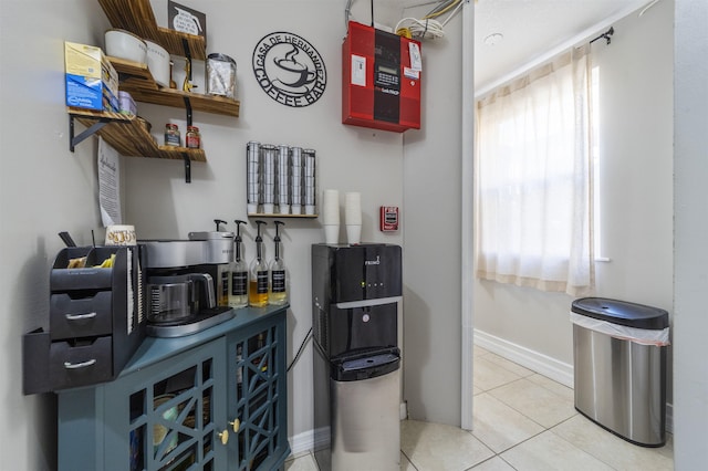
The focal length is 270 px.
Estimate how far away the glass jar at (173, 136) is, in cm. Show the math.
Edges: (172, 123), (172, 146)
Real span: about 10.1 cm
Apparent span = 146 - 123 = 23 px
Distance from the camera = focal length * real span / apparent span = 270 * 10.1 / 23 = 118.6 cm
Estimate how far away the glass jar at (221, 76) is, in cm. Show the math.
Edges: (221, 53), (221, 96)
Real span: about 19.4 cm
Apparent span = 96 - 53 = 43 px
Distance from the camera = focal length * real span / apparent span = 270 * 19.4 / 43 = 121.8 cm
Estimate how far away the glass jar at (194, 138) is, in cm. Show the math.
Edges: (193, 125), (193, 148)
Real span: about 10.5 cm
Apparent span = 148 - 125 = 23 px
Distance from the camera = focal length * real span / apparent span = 270 * 10.5 / 23 = 123.3 cm
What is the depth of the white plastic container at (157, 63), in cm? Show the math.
Edges: (156, 43), (161, 86)
Real span: about 17.5 cm
Apparent span = sqrt((161 - 156)^2 + (86 - 43)^2) = 43 px
Distance from the camera = focal length * real span / apparent span = 270 * 17.5 / 43 = 109.9 cm
